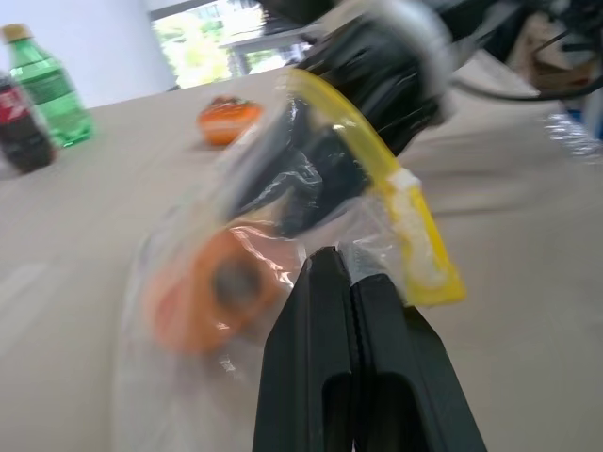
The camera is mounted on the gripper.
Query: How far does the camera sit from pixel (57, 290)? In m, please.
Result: 0.244 m
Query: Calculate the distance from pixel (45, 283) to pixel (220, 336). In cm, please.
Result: 16.9 cm
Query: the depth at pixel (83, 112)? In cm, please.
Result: 54.8 cm
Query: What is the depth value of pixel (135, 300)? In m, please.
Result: 0.210 m
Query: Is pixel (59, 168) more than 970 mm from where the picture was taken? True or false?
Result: false
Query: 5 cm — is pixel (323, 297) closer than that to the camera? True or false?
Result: false
